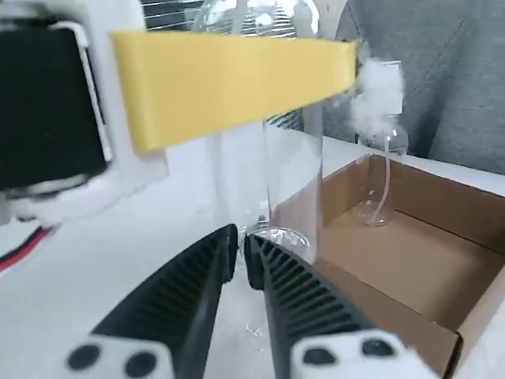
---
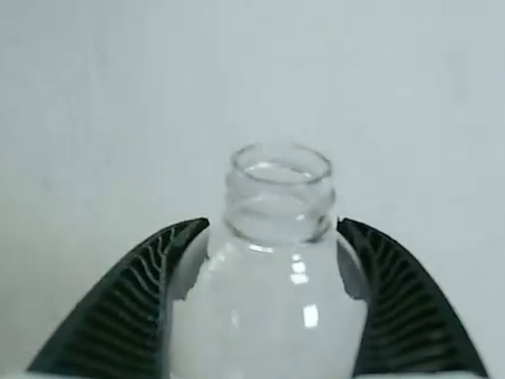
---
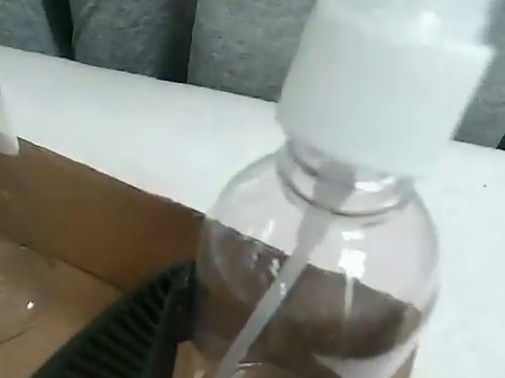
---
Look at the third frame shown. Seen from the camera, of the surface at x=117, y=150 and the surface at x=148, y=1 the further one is the surface at x=148, y=1.
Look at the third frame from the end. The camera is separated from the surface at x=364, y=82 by 30.7 centimetres.
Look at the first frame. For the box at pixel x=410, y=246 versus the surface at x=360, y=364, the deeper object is the box at pixel x=410, y=246.
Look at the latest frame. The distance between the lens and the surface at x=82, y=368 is 9.0 centimetres.
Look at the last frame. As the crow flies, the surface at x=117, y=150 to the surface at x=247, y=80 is 11.6 centimetres.
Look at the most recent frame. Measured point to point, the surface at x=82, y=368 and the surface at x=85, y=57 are 33.1 centimetres apart.
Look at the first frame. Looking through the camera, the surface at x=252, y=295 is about 29.1 centimetres away.
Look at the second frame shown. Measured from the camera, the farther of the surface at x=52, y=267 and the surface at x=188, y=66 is the surface at x=188, y=66.
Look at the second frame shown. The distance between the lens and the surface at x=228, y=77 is 33.6 centimetres.
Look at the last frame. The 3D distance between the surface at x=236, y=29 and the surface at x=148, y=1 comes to 6.9 centimetres.
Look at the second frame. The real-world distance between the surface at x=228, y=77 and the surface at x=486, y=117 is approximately 18.4 centimetres.
